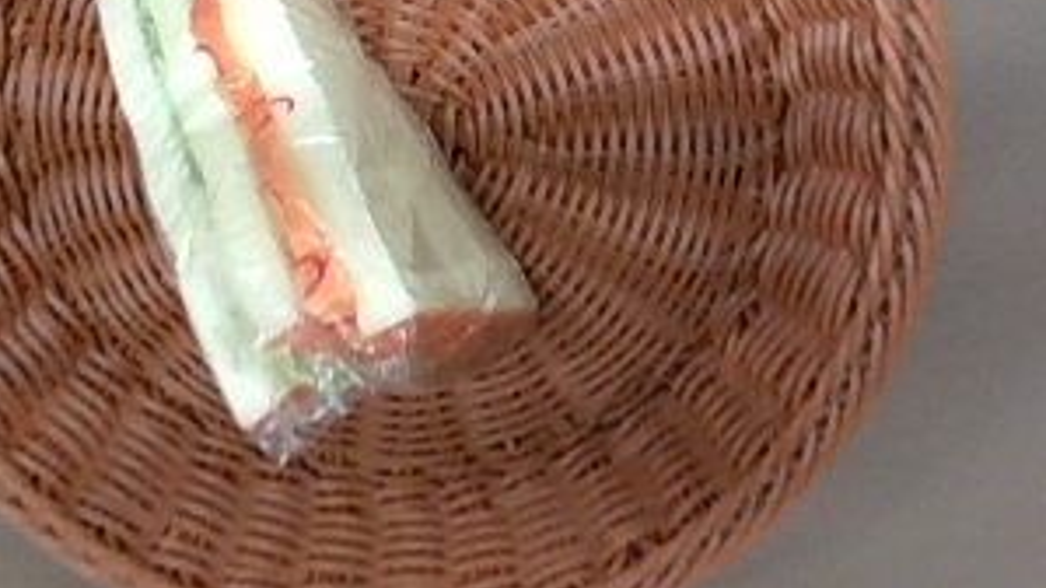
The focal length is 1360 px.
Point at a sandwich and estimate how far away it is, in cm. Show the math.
Position in the image: (292, 159)
Edge pixels: (156, 218), (381, 70)
Size in the image = √((381 − 156)² + (218 − 70)²) = 269 px
Real size ≈ 6.3 cm
Distance = focal length × real size ÷ size in the image = 1360 × 6.3 ÷ 269 = 31.9 cm
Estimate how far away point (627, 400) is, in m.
0.406
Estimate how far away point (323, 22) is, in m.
0.321
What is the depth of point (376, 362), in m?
0.286
